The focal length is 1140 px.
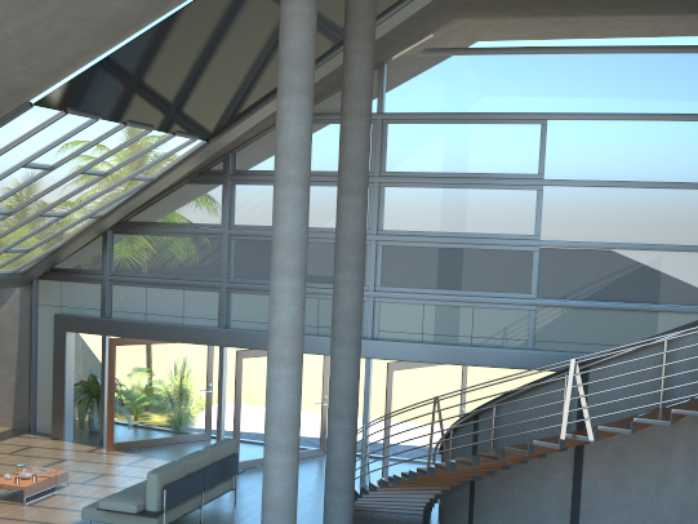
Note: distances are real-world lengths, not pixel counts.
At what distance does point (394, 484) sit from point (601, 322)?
5.33 metres

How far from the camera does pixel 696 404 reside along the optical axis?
37.5 feet

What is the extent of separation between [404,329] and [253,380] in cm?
263

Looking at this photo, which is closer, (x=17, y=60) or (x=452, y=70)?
(x=17, y=60)

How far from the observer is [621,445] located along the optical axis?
41.0ft

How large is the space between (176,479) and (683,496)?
598cm

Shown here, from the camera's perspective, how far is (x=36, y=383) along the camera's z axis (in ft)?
68.0

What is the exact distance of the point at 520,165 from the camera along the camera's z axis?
17.5 metres

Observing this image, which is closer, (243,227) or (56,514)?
(56,514)

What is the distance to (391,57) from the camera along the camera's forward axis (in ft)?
58.7

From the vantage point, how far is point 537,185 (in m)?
17.4

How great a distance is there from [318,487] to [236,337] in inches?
111

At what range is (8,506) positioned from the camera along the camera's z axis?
599 inches

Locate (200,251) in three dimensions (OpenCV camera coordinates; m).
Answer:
(-2.48, -0.19, 19.09)

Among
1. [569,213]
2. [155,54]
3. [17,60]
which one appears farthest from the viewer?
[569,213]

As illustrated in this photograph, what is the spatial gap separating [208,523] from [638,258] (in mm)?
7363

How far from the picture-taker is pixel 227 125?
17.1m

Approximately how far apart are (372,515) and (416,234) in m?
4.48

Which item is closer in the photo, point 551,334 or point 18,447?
point 551,334

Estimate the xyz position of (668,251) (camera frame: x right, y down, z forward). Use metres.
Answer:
(4.59, -0.14, 17.18)

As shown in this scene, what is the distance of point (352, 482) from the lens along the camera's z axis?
14.2 metres

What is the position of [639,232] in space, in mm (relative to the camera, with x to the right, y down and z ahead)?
(4191, -401, 17260)

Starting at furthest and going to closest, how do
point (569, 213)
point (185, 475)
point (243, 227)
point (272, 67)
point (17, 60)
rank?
1. point (243, 227)
2. point (569, 213)
3. point (272, 67)
4. point (185, 475)
5. point (17, 60)
